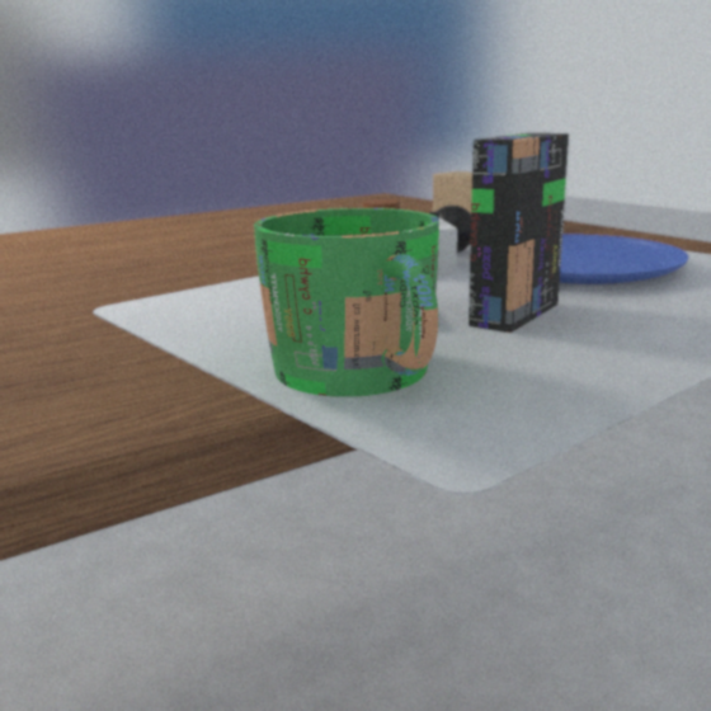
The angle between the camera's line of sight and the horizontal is 19 degrees.
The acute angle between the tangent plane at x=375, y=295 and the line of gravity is 3 degrees.
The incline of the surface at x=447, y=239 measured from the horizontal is 90 degrees.
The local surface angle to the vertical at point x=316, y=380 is 8 degrees.
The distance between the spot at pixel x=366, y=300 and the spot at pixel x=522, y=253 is 0.129 m.
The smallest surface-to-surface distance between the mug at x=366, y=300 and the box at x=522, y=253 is 0.050 m.
